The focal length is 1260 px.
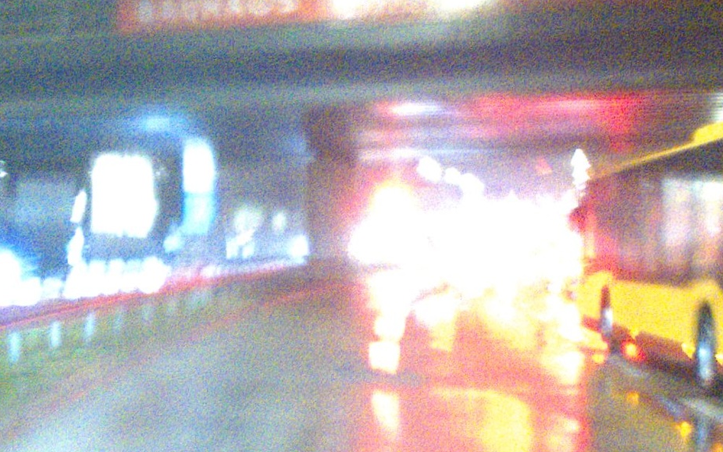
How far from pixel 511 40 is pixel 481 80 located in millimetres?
1194

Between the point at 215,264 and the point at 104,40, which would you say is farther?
the point at 104,40

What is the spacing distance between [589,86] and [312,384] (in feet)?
63.0

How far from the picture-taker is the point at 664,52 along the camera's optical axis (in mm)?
31412

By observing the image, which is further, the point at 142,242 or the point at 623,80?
the point at 623,80

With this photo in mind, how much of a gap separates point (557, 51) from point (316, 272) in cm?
2297

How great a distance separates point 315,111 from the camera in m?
34.1

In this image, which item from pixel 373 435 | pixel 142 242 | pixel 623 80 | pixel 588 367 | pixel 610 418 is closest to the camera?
pixel 373 435

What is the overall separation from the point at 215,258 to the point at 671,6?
1171 centimetres

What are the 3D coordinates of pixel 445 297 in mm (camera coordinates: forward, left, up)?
(39612, -2594, -2100)

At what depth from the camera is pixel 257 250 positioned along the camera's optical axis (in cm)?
2937

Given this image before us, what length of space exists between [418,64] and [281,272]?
7063 millimetres

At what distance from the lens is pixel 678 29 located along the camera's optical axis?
103 ft

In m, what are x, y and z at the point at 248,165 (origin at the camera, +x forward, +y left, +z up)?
(29.41, 2.64, 1.35)

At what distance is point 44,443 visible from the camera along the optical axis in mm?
9653

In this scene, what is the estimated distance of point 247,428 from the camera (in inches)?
434

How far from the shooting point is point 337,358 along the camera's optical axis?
706 inches

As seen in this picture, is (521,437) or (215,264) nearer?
(521,437)

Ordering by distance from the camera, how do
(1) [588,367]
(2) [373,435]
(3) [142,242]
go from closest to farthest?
(2) [373,435] → (1) [588,367] → (3) [142,242]

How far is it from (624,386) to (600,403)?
6.95 ft

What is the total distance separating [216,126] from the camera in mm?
29286

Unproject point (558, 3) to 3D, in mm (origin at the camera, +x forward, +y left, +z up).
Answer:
(30121, -4562, 4944)

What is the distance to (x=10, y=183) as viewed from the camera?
49.8 feet
